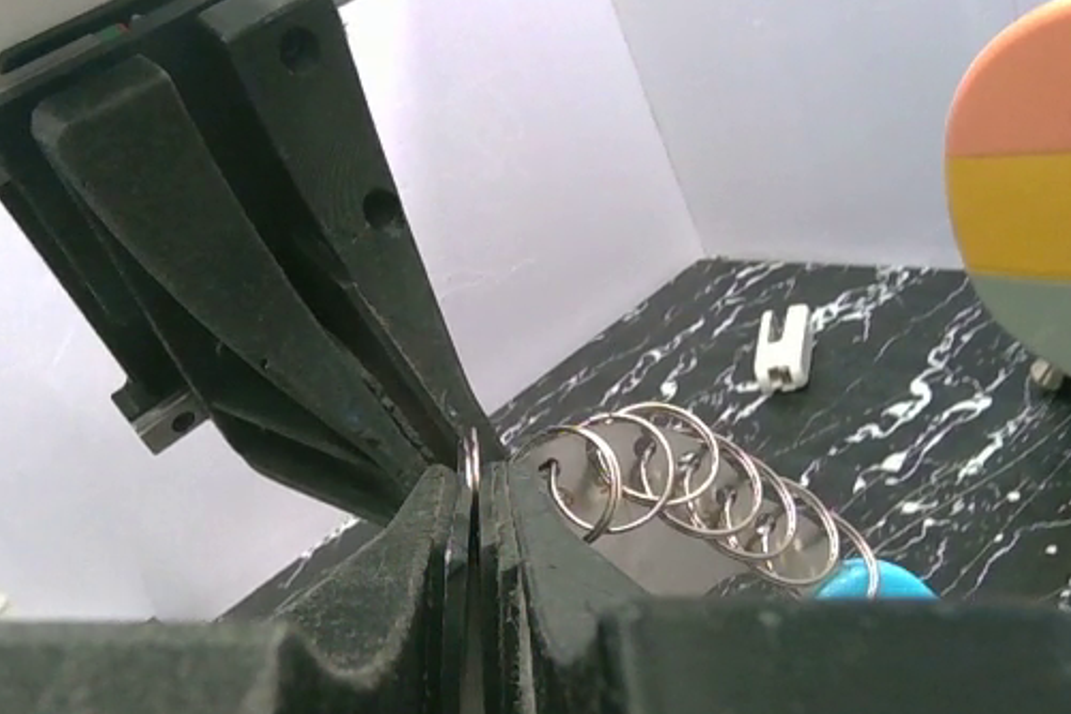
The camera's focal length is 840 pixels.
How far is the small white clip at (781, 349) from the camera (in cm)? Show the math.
Physical size ≈ 4.2 cm
Opposite edges: (757, 349), (811, 349)
Size in pixels = 811 - 757 = 54 px
Distance = focal length · physical size / size in pixels = 840 · 4.2 / 54 = 65.3 cm
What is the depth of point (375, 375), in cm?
16.4
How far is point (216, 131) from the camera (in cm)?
14.9
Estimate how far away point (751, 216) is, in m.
0.927
